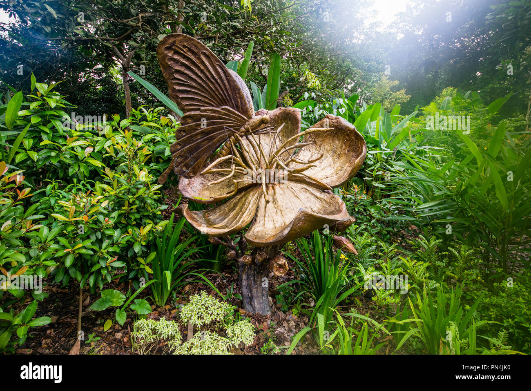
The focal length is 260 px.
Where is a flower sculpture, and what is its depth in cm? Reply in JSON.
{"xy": [252, 164], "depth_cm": 142.2}
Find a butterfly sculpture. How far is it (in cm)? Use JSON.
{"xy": [203, 103], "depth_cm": 131.8}
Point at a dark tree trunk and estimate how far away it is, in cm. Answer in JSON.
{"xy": [256, 279], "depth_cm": 145.5}
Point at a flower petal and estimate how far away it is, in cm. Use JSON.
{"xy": [293, 214], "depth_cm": 122.6}
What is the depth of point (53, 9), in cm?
205.3
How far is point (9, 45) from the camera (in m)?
2.227
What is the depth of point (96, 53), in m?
3.045
